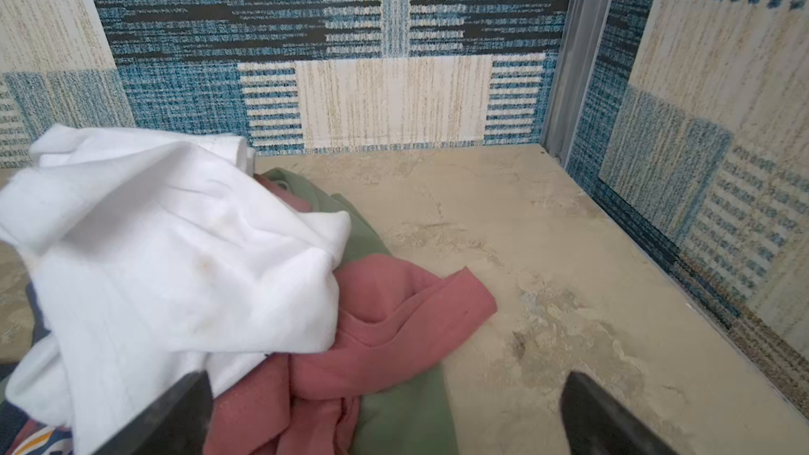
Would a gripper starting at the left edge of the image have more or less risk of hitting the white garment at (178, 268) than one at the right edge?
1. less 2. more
2.

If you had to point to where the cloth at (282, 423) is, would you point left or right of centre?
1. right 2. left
2.

